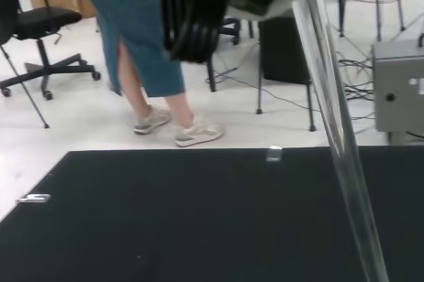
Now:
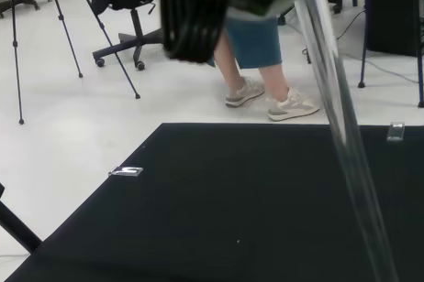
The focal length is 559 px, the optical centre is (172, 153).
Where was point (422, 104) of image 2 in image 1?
[312, 128]
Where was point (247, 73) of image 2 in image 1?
[153, 102]
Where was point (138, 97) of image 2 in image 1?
[47, 127]
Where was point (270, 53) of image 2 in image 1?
[175, 82]
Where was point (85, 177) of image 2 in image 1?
out of view
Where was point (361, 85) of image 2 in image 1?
[258, 112]
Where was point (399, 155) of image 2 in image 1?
[277, 173]
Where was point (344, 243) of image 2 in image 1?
[230, 251]
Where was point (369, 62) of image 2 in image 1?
[265, 90]
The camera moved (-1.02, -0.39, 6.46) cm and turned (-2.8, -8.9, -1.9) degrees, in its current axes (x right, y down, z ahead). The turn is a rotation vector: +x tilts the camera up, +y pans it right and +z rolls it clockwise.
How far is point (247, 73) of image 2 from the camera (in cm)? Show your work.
In image 1: (153, 102)
Lens distortion: small
Corrected for the turn = (153, 102) rotated by (2.8, 8.9, 1.9) degrees = (243, 75)
Disparity in x = 243 - 247 = -4 px, too small to triangulate
Estimated depth ≈ 307.4 cm
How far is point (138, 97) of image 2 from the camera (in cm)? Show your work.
In image 1: (47, 127)
Lens distortion: small
Corrected for the turn = (47, 127) rotated by (2.8, 8.9, 1.9) degrees = (137, 98)
Disparity in x = 137 - 138 = -1 px, too small to triangulate
Estimated depth ≈ 304.1 cm
